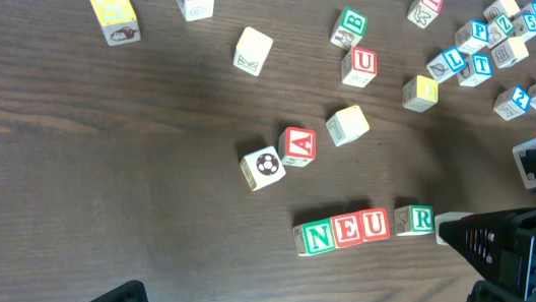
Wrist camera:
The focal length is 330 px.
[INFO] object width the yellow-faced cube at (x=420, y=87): 4 centimetres
